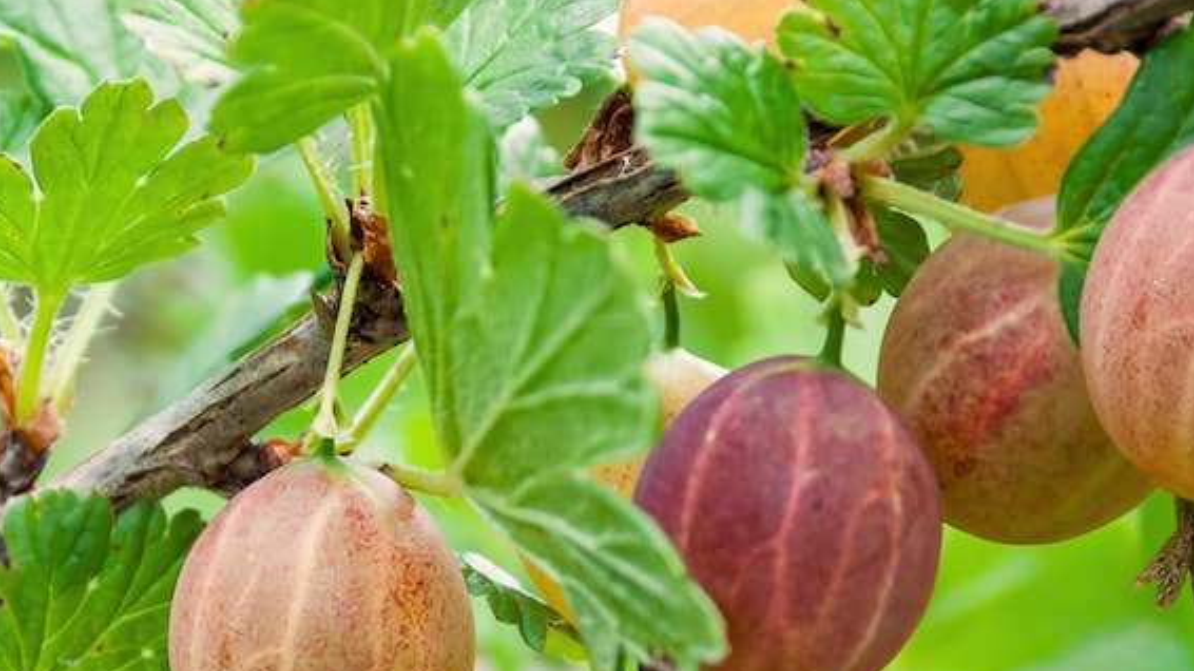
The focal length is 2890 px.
Prompt: Of the two, the ripe gooseberry located at (319, 653) and the spot at pixel (165, 486), which one is farther back?
Response: The spot at pixel (165, 486)

Prompt: Find the distance between the spot at pixel (937, 68) and the camera. Roughly is fine.
Response: 177 mm

Prompt: From this vantage point, how far off is the berry stem located at (960, 218)? Roughly is fine.
Response: 180 mm

Prompt: How far does the ripe gooseberry located at (319, 653) sit from the berry stem located at (960, 218)? Roughly is fine.
Response: 49 mm

Prompt: How far are the spot at pixel (165, 486) and the spot at pixel (937, 68) from each other? Roughly is fine.
Response: 58 mm

Prompt: Work out how far the spot at pixel (513, 32) is from the camera's viewpoint. Roughly is fine.
Response: 189 mm

